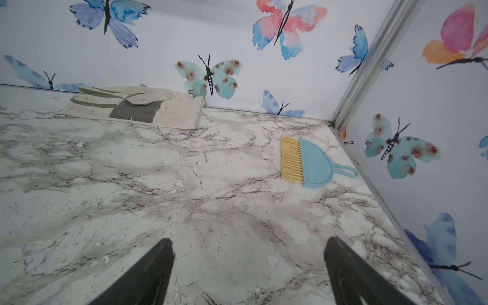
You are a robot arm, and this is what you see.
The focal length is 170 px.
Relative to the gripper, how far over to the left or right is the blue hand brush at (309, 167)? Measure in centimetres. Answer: 12.2 centimetres right
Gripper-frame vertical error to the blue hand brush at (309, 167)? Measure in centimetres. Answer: 8.8 centimetres down
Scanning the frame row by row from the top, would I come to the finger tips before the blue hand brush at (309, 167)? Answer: no
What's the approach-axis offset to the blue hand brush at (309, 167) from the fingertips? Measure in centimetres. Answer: 22.4 centimetres
